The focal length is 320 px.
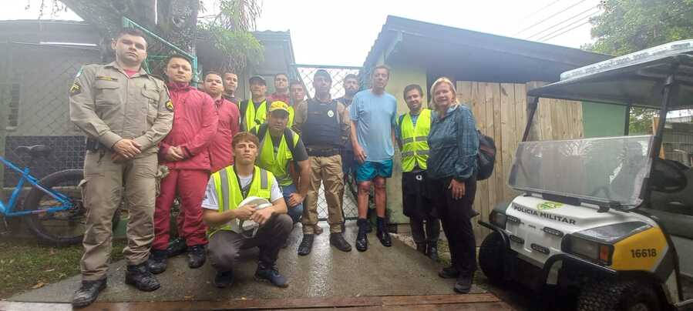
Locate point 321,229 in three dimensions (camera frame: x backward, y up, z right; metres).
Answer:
(-4.12, -0.96, -0.33)

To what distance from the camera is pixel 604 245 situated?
1.95 meters

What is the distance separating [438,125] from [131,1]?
141 inches

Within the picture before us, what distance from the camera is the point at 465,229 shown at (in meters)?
2.70

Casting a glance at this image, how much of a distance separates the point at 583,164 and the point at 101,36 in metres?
5.12

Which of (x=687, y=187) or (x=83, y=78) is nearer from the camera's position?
(x=83, y=78)

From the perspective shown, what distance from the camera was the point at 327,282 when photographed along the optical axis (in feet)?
8.70

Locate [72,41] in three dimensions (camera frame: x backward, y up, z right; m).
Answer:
(-5.52, 1.97, -4.75)

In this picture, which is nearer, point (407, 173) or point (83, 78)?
point (83, 78)

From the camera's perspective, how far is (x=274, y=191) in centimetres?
261

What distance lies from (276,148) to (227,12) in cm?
425

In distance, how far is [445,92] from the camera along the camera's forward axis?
2.81 metres

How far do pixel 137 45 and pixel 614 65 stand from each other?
12.7ft

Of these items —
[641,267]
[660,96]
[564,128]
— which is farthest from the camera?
[564,128]

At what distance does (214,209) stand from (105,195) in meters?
0.78

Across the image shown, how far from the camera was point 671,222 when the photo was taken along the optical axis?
8.50 ft

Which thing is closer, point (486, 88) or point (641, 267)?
point (641, 267)

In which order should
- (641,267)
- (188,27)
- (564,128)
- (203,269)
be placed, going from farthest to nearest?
(564,128) → (188,27) → (203,269) → (641,267)

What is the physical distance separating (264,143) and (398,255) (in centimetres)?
180

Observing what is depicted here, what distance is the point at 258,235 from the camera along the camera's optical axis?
8.27ft

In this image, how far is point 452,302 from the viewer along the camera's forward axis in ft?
7.95

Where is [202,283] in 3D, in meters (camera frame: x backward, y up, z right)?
(-2.54, -1.03, -1.15)

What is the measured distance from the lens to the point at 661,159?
2836mm
